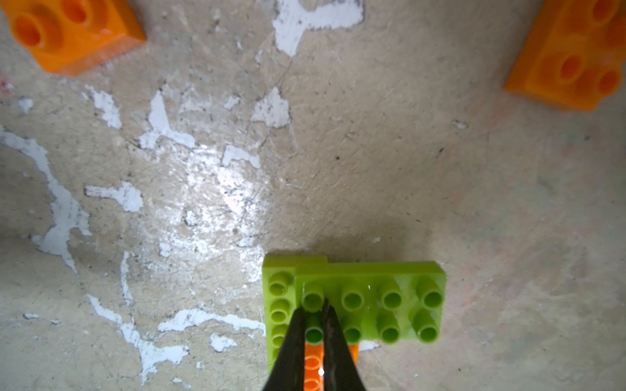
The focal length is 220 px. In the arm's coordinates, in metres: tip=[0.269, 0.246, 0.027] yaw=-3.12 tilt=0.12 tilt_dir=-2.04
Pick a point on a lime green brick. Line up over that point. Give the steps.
Lime green brick: pixel (373, 297)
Going straight down, the gripper lands at: (313, 320)
Offset right in the image ≈ 0.025 m
Offset up in the image ≈ 0.011 m
Image right, in the arm's axes = (cos(yaw), sin(yaw)) = (cos(-3.12), sin(-3.12)) = (-1.000, -0.022)
Image up, in the arm's axes = (-sin(yaw), cos(yaw)) = (0.022, -1.000)
Move = offset right · image right + offset up · image up = 0.025 · (-1.000, -0.022) + 0.011 · (0.022, -1.000) = (-0.025, -0.012) m
Goal = tip + move = (0.269, 0.246) + (-0.025, -0.012) = (0.244, 0.234) m
Distance to move = √((-0.025)² + (-0.012)²) = 0.028 m
Lined up before moving (within 0.02 m)? 0.028 ≥ 0.02, so no
